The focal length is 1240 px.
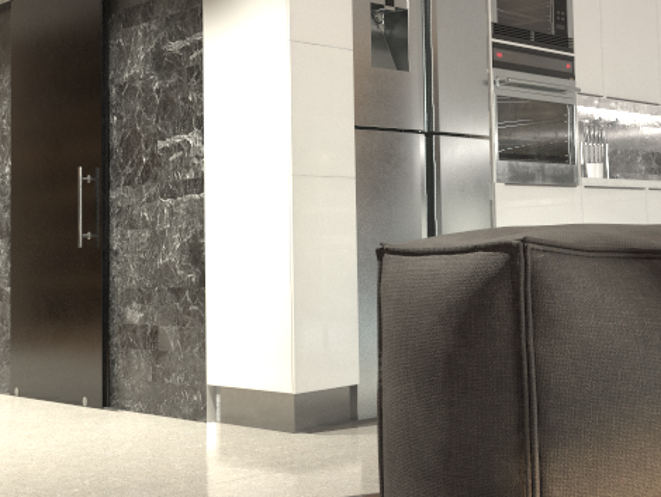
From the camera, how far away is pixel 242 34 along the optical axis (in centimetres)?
500

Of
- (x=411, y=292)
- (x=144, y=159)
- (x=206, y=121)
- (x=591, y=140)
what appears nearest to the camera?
(x=411, y=292)

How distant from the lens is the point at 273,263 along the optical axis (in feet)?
15.9

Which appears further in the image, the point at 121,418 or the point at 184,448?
the point at 121,418

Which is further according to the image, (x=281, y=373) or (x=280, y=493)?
(x=281, y=373)

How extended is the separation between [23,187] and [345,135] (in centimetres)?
229

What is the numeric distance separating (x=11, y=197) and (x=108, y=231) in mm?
1003

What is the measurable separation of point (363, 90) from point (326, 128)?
272mm

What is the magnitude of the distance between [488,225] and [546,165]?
529 mm

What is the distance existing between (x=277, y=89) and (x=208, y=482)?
1.59 m

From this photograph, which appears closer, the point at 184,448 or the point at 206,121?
the point at 184,448

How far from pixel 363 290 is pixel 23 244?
2293mm

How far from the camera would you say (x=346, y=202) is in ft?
16.2

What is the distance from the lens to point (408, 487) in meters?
1.40

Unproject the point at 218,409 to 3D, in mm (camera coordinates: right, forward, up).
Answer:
(-432, 5217, -636)

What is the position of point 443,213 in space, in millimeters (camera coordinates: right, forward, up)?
(480, 5316, 148)

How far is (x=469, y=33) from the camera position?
5.47 meters

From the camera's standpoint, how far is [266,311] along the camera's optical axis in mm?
4876

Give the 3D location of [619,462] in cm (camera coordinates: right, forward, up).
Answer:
(30, 129, -23)

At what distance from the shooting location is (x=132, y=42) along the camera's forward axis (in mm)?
5737

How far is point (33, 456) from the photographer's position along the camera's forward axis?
4.60 meters

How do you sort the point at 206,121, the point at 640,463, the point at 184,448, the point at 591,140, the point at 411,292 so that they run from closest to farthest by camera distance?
the point at 640,463 < the point at 411,292 < the point at 184,448 < the point at 206,121 < the point at 591,140

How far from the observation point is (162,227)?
552cm
